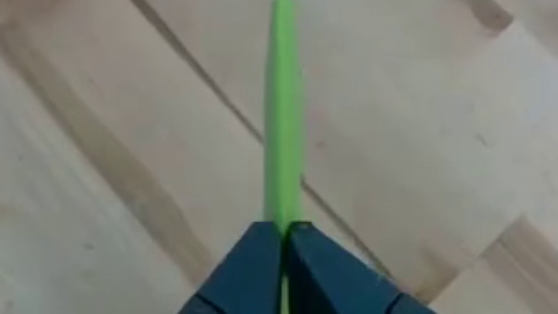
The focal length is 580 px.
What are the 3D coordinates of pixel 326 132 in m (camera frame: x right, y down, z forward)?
(0.014, -0.008, 0.179)

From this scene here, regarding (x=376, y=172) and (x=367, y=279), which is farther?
(x=376, y=172)

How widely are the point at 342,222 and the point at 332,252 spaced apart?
84mm

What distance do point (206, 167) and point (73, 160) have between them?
0.041 metres

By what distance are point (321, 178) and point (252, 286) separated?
101mm

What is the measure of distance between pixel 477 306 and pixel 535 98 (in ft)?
0.217

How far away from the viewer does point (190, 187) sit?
0.174 m

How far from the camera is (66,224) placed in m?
0.171

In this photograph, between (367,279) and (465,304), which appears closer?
(367,279)

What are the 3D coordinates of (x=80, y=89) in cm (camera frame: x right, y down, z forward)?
(-6.3, -2.1, 18.0)

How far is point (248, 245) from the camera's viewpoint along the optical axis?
93 mm

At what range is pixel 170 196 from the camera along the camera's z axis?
17.4 centimetres

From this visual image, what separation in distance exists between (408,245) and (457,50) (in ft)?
0.209

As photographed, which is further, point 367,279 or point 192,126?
point 192,126

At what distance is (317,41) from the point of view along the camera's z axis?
185 millimetres

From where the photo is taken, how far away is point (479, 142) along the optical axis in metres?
0.180

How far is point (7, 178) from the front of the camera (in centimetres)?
17.3

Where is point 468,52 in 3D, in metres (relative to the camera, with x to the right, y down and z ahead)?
(0.059, -0.033, 0.186)

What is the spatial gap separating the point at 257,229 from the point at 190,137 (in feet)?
0.270

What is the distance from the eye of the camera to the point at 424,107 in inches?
7.16

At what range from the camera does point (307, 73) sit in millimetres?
183
